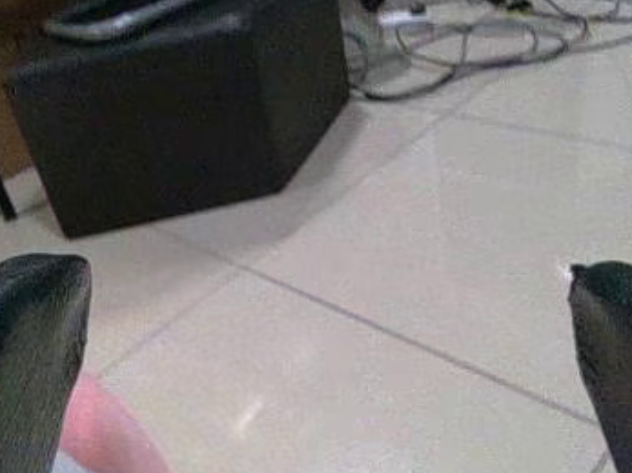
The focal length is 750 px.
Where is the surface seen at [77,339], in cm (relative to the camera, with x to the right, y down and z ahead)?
(-3.4, 1.5, 10.3)

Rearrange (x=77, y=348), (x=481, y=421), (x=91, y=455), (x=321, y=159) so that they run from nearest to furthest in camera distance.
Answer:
(x=77, y=348), (x=91, y=455), (x=481, y=421), (x=321, y=159)

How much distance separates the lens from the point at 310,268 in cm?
102.8

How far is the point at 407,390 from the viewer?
2.763 ft

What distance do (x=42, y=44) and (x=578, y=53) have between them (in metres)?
0.99

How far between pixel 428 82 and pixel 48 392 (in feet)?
4.63

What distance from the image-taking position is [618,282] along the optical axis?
94 mm

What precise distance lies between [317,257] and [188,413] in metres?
0.30

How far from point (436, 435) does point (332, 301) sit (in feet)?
0.80

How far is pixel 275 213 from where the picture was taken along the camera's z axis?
3.774ft

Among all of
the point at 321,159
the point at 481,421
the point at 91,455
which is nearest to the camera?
the point at 91,455

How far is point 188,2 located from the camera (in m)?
1.07

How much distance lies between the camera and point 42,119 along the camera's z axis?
105.5cm

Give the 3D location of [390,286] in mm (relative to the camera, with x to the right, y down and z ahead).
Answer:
(96, 65, 975)

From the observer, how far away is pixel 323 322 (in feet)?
3.09

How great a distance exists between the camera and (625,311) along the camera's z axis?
0.09 metres

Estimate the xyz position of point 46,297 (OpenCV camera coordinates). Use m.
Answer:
(-0.031, 0.007, 0.085)

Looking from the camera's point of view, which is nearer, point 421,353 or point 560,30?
point 421,353

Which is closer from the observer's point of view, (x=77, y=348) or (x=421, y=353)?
(x=77, y=348)

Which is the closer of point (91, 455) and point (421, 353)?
point (91, 455)

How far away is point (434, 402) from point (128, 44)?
630mm

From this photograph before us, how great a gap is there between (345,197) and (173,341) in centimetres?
36.3

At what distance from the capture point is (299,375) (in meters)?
0.88
